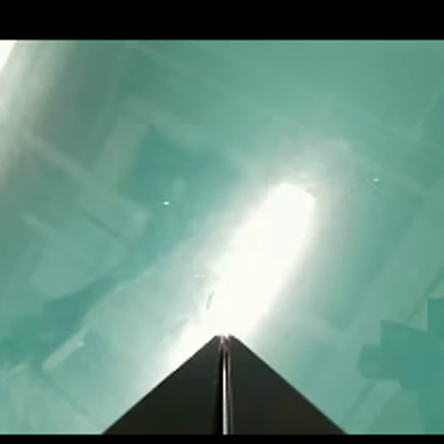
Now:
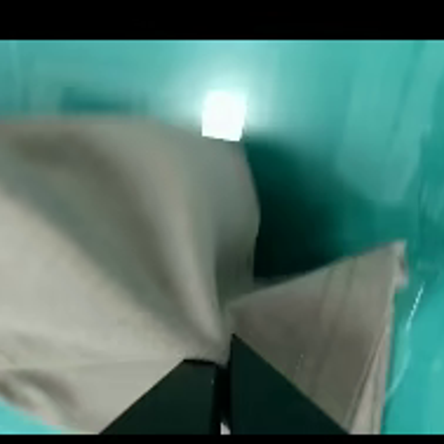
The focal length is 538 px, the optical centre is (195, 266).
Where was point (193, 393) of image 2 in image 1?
on the gripper
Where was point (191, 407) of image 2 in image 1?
on the gripper
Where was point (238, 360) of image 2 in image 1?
on the gripper
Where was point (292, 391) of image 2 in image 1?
on the gripper
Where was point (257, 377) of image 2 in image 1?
on the gripper
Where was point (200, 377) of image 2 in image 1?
on the gripper
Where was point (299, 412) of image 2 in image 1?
on the gripper
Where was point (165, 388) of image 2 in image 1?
on the gripper
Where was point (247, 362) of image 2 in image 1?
on the gripper
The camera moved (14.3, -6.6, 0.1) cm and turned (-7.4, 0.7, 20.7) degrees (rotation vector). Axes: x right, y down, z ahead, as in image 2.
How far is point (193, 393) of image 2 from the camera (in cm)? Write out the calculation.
Same point in image 1: it moves with the camera, so can't triangulate
Depth ~ 12.4 cm
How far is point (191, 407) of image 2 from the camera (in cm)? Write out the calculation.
Same point in image 1: it moves with the camera, so can't triangulate
Depth ~ 11.8 cm
